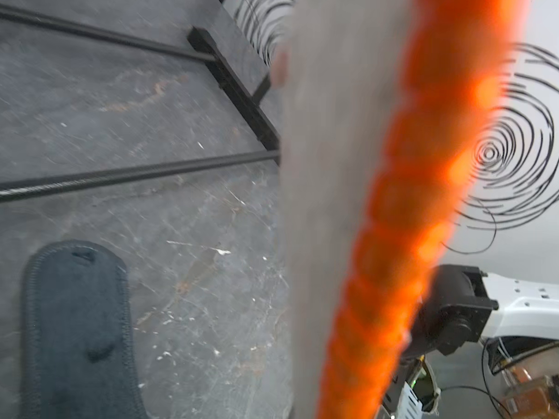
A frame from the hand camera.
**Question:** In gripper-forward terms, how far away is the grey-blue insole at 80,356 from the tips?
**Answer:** Approximately 87 mm

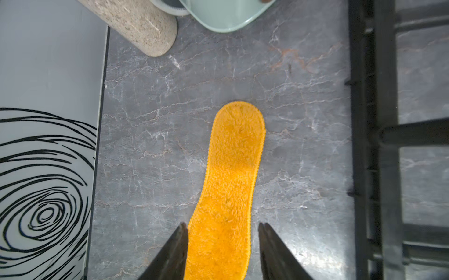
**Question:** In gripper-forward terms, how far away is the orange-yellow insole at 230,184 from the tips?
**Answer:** Approximately 78 mm

